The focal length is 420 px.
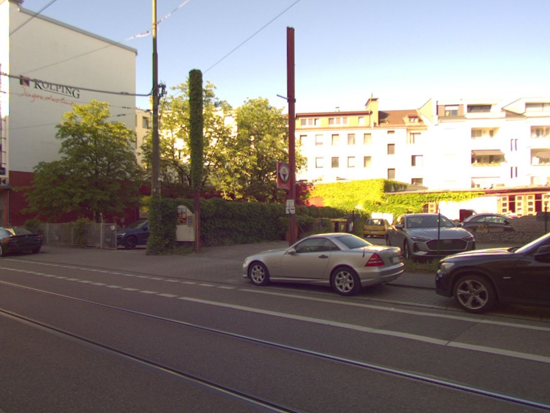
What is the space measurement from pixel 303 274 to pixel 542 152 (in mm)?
56212

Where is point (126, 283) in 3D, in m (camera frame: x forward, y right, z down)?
(10.91, -3.98, 2.00)

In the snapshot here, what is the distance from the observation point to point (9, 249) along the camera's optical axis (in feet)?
63.9

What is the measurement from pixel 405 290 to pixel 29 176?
30.2m

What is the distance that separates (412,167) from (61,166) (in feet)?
156

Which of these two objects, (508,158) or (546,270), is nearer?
(546,270)

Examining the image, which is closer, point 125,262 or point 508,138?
point 125,262

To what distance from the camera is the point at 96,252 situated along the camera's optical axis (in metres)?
21.2

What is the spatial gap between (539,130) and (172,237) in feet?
181

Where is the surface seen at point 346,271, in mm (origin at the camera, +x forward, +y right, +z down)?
(9027, 1505, 1349)

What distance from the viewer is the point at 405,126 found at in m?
58.1

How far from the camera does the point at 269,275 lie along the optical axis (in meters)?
10.2

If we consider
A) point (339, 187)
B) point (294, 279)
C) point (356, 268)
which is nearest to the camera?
point (356, 268)

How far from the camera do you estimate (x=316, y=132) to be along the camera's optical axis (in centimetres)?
5794

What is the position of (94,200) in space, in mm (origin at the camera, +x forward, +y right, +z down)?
(29823, -13295, -402)

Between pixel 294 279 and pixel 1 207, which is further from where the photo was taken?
pixel 1 207

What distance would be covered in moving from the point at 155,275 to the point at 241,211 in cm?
979

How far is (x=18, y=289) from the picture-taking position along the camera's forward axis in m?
9.43

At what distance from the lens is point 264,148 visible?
3992cm

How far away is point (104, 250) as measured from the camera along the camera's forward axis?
21.6m

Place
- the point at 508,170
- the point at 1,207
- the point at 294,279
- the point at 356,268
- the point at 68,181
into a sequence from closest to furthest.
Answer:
1. the point at 356,268
2. the point at 294,279
3. the point at 68,181
4. the point at 1,207
5. the point at 508,170

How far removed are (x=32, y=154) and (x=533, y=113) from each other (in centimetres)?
5647

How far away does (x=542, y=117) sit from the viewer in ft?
181
